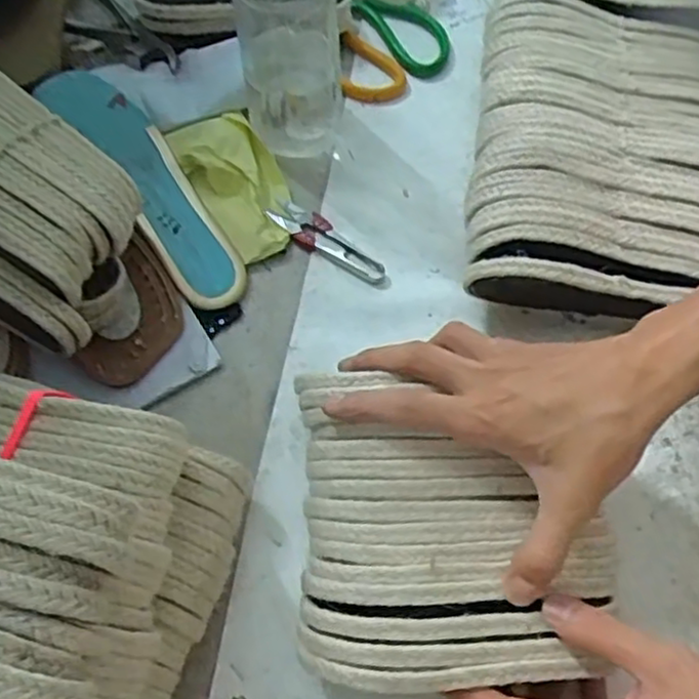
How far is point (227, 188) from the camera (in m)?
0.55
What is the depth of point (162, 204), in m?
0.53
